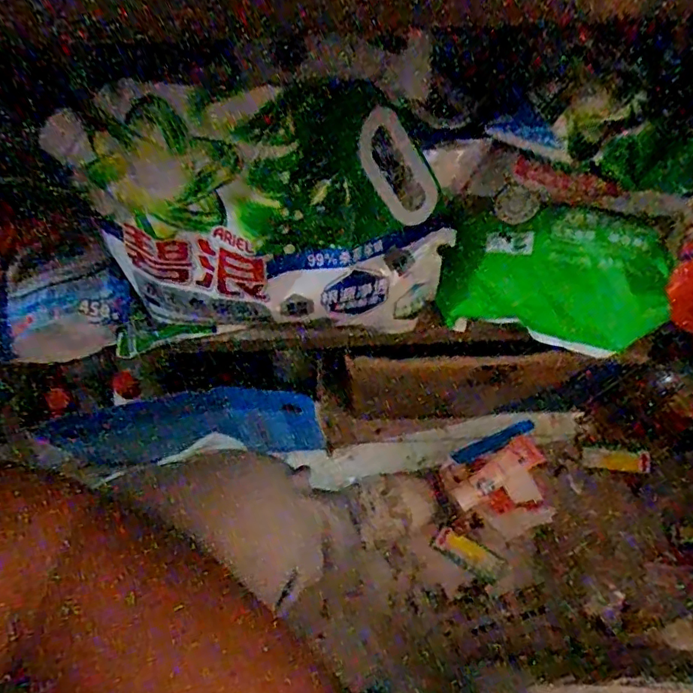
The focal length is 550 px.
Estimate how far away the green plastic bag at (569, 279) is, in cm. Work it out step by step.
Opposite edges: (442, 258), (666, 291)
Actual size: about 20.0 cm
Size in pixels = sqrt((666 - 442)^2 + (291 - 258)^2) = 226 px
Depth = focal length * actual size / size in pixels = 550 * 20.0 / 226 = 48.7 cm
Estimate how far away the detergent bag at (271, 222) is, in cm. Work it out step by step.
Opposite edges: (49, 154), (426, 159)
Actual size: about 28.4 cm
Size in pixels = sqrt((426 - 49)^2 + (159 - 154)^2) = 377 px
Depth = focal length * actual size / size in pixels = 550 * 28.4 / 377 = 41.4 cm
